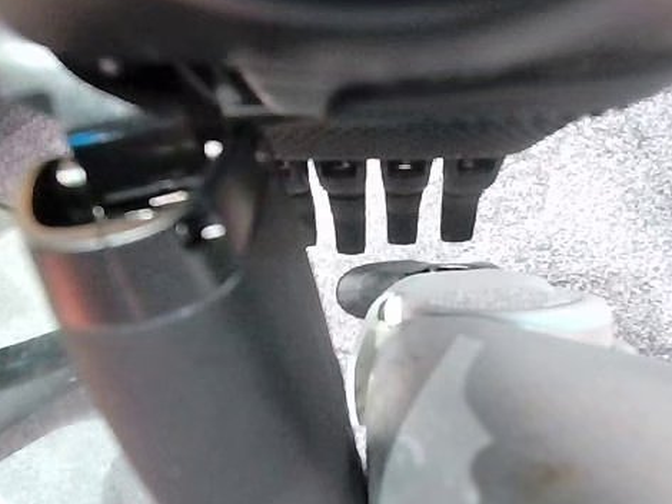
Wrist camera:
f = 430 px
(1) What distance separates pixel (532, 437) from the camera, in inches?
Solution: Approx. 2.3 in.
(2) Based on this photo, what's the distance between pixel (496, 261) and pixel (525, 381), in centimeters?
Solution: Approx. 42.0 cm.
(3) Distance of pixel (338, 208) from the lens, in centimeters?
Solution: Approx. 14.1 cm.
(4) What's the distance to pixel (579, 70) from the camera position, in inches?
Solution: Approx. 2.1 in.
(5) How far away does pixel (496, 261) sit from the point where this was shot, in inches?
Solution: Approx. 18.2 in.
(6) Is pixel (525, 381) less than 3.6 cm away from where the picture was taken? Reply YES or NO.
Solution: NO.
